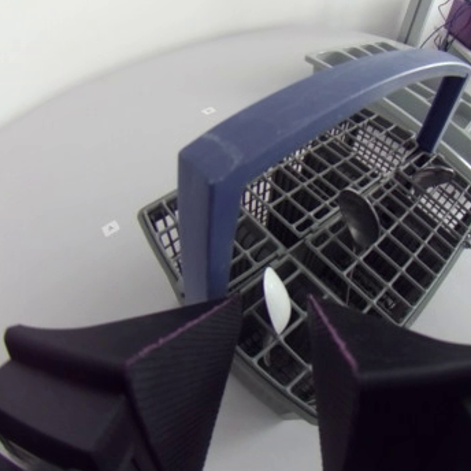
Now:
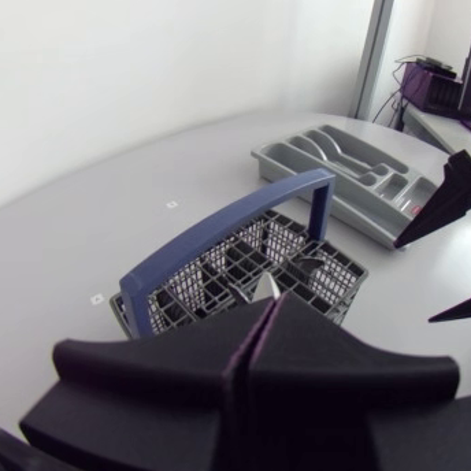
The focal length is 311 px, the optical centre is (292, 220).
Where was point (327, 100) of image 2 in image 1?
[372, 24]
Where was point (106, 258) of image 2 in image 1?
[123, 174]
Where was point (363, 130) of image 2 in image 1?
hidden
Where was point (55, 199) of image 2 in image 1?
[63, 111]
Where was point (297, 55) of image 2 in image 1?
out of view
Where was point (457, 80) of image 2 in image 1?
out of view
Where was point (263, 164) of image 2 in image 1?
[319, 72]
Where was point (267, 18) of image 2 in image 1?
out of view
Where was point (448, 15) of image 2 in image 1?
out of view
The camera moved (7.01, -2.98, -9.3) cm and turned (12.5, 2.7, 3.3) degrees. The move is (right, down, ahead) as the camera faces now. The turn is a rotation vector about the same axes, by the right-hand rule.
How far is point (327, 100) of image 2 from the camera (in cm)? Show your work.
Match in image 1: (372, 24)
Lens distortion: too large to triangulate
Depth by eye ≈ 129.8 cm
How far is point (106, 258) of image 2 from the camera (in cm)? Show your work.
Match in image 1: (123, 174)
Lens distortion: too large to triangulate
Depth by eye ≈ 42.0 cm
